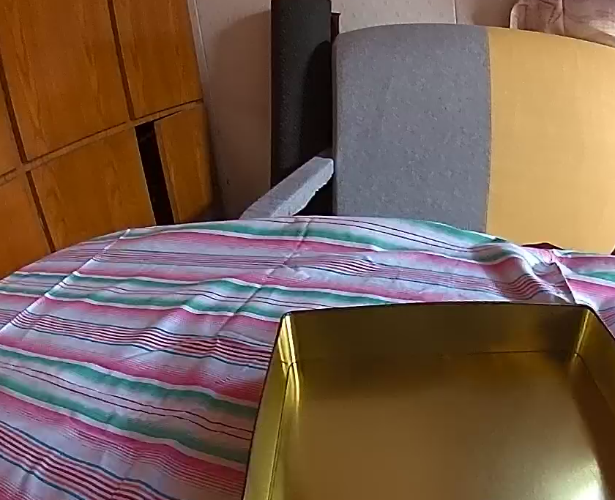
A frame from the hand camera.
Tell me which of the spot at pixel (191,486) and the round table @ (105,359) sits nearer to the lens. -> The nearer one is the spot at pixel (191,486).
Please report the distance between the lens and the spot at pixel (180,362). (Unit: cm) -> 40.2 centimeters or so.
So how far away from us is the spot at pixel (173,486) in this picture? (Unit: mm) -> Somewhere near 268 millimeters.
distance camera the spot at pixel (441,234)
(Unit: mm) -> The depth is 585 millimeters.
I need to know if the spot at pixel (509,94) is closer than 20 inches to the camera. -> no
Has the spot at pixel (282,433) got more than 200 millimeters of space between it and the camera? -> yes
